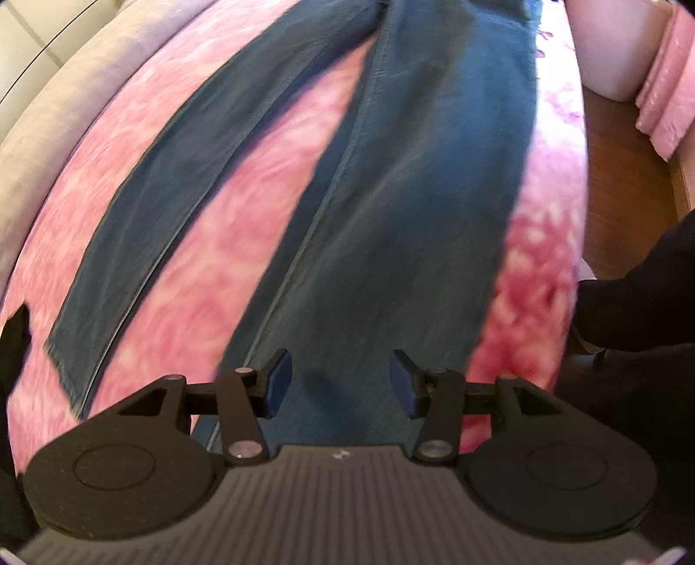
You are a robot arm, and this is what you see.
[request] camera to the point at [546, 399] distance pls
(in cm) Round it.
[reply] I'd say 8 cm.
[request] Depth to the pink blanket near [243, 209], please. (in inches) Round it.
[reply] It's 11 in away.
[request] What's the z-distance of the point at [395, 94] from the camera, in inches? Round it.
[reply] Around 10 in.
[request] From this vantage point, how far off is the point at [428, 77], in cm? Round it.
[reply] 26 cm or so.
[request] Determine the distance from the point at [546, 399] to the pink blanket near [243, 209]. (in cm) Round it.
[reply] Looks like 26 cm.
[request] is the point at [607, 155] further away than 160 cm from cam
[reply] No.
